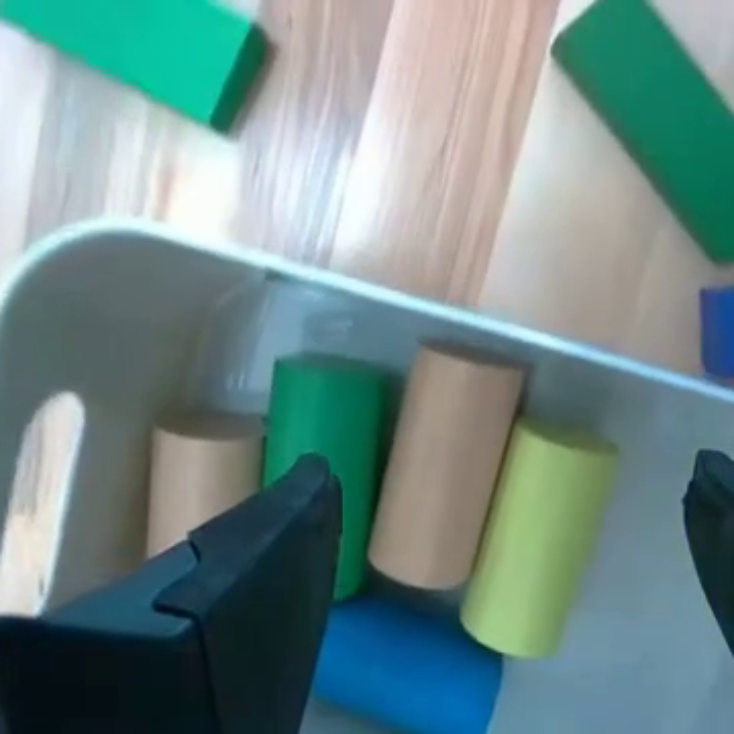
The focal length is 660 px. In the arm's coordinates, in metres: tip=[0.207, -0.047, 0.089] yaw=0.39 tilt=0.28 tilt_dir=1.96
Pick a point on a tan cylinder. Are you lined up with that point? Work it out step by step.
Tan cylinder: pixel (445, 459)
Where the gripper would land: (491, 435)
Error right in the picture ≈ -0.012 m
Error up in the picture ≈ -0.005 m
Picture right, in the arm's axes = (cos(yaw), sin(yaw)) = (cos(0.39), sin(0.39)) = (0.925, 0.380)
Picture up, in the arm's axes = (-sin(yaw), cos(yaw)) = (-0.380, 0.925)
Move = error right × picture right + error up × picture up = -0.012 × (0.925, 0.380) + (-0.005) × (-0.380, 0.925) = (-0.009, -0.009) m
New position = tip + move = (0.207, -0.047) + (-0.009, -0.009) = (0.198, -0.056) m
Length of the move = √((-0.009)² + (-0.009)²) = 0.013 m
Lined up (within 0.02 m)? 0.013 < 0.02, so yes
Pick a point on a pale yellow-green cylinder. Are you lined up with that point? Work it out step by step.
Pale yellow-green cylinder: pixel (537, 533)
Where the gripper would land: (491, 435)
Error right in the picture ≈ 0.012 m
Error up in the picture ≈ -0.024 m
Picture right, in the arm's axes = (cos(yaw), sin(yaw)) = (cos(0.39), sin(0.39)) = (0.925, 0.380)
Picture up, in the arm's axes = (-sin(yaw), cos(yaw)) = (-0.380, 0.925)
Move = error right × picture right + error up × picture up = 0.012 × (0.925, 0.380) + (-0.024) × (-0.380, 0.925) = (0.020, -0.018) m
New position = tip + move = (0.207, -0.047) + (0.020, -0.018) = (0.227, -0.065) m
Length of the move = √(0.020² + (-0.018)²) = 0.027 m
Lined up (within 0.02 m)? 0.027 ≥ 0.02, so no
